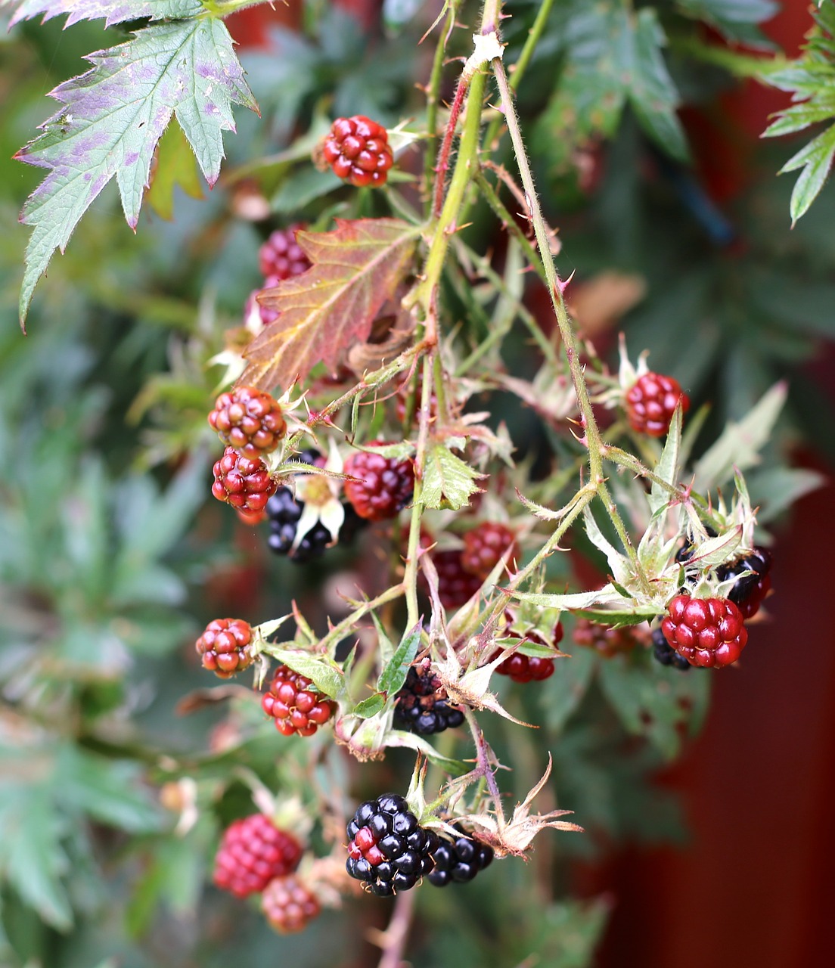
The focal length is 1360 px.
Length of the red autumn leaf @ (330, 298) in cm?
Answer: 4.9 cm
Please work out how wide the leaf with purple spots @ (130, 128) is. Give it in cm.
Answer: 3.8 cm
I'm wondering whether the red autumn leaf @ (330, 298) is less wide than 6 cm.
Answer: yes
